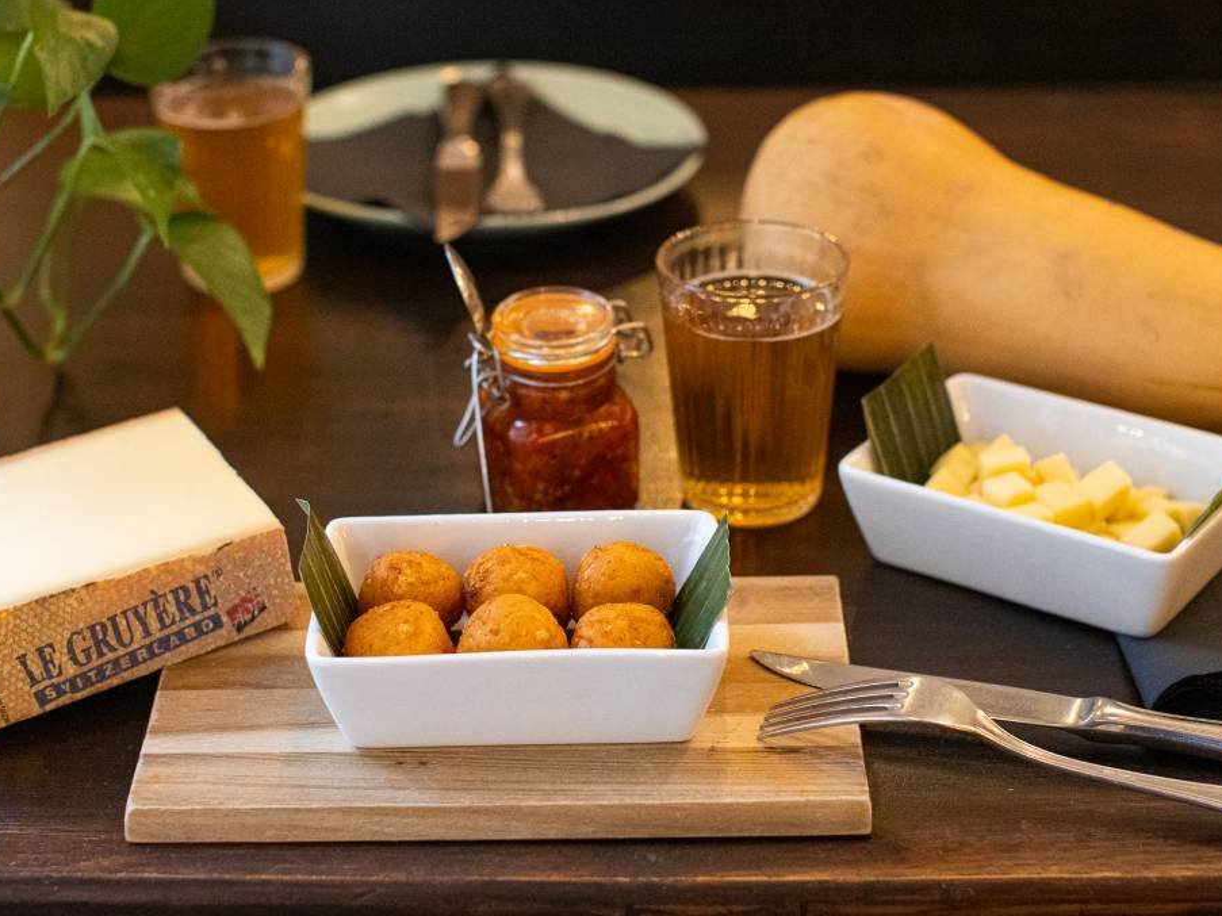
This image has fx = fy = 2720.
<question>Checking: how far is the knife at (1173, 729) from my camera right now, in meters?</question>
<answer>Approximately 0.877 m.</answer>
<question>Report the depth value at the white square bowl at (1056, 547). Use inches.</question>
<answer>About 36.8 in.</answer>
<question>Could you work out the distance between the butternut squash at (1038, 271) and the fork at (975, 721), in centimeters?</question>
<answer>I get 26.4 cm.</answer>
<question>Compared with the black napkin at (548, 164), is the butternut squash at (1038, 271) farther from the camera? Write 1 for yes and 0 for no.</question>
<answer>0</answer>
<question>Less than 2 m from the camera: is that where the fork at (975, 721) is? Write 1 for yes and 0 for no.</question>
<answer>1</answer>
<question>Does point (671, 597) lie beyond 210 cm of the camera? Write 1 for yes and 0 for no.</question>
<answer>0</answer>
